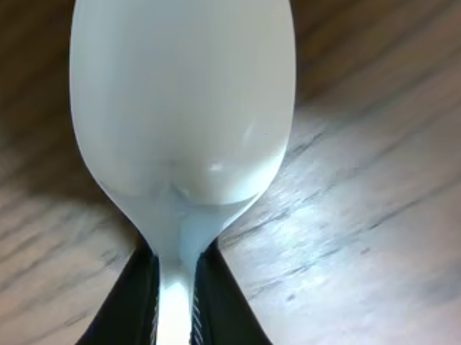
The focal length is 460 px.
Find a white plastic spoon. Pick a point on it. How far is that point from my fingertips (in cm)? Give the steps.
Where the fingertips would meet: pixel (172, 283), depth ~ 9.5 cm
White plastic spoon: pixel (182, 33), depth ~ 7.0 cm
Ahead = object depth - fingertip depth = 7.0 - 9.5 = -2.5 cm
Right of the fingertips ~ 0.2 cm
Down from the fingertips ~ -4.7 cm
Distance = sqrt(ahead**2 + right**2 + down**2) = sqrt((-2.5)**2 + 0.2**2 + (-4.7)**2) = 5.3 cm
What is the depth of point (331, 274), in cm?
9.3
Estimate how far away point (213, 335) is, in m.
0.065
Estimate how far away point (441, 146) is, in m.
0.080
